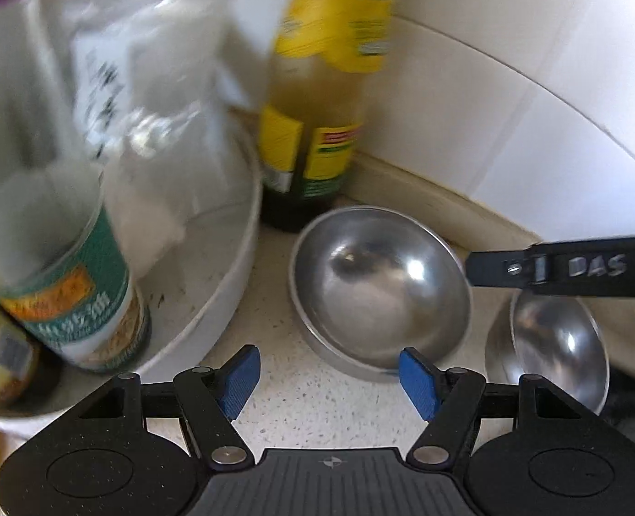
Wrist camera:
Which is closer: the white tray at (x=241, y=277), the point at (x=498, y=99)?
the white tray at (x=241, y=277)
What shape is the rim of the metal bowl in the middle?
The rim of the bowl is round.
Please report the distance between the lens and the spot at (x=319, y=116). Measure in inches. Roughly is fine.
7 in
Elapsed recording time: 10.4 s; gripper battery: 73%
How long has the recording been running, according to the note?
10.4 s
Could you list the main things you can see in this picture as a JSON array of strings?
["metal bowls", "bottle with yellow labels", "round white tray", "container with a green label", "clear plastic bag", "black handle", "speckled counter", "white wall tiles", "black gripper with blue pads"]
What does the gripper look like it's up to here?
Possibly reaching for a metal bowl
